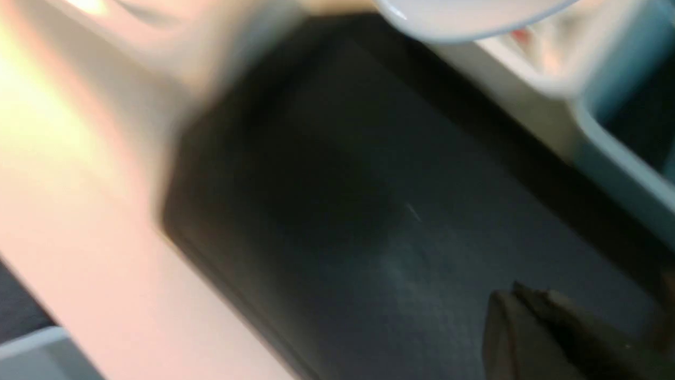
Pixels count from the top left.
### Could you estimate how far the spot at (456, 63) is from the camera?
44.9 cm

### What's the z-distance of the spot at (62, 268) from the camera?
41.5 cm

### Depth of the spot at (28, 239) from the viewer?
42.2 cm

